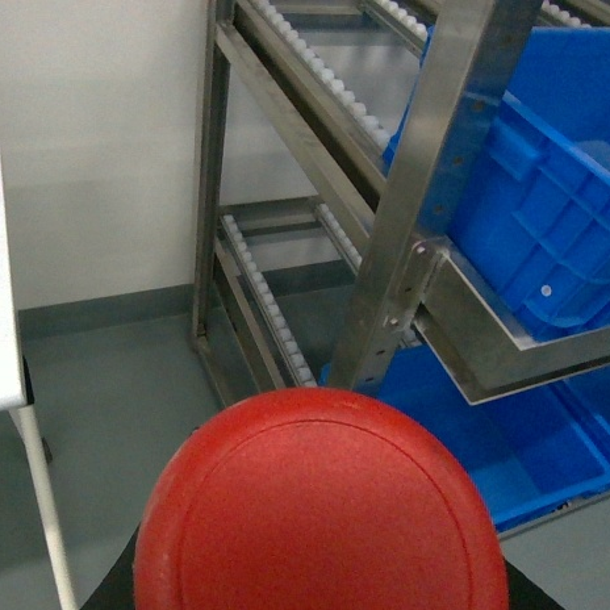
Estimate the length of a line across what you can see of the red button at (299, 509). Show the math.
Real span ≈ 4.3 cm
Endpoints: (145, 509), (487, 509)
Span in the image = 487 - 145 = 342 px
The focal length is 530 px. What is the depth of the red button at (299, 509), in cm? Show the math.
Depth = focal length × real span / span in the image = 530 × 4.3 / 342 = 6.7 cm
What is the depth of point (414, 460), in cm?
6.7
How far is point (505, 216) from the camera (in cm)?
50.8
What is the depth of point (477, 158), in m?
0.519
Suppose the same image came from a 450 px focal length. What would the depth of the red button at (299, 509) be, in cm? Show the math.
Depth = focal length × real span / span in the image = 450 × 4.3 / 342 = 5.7 cm
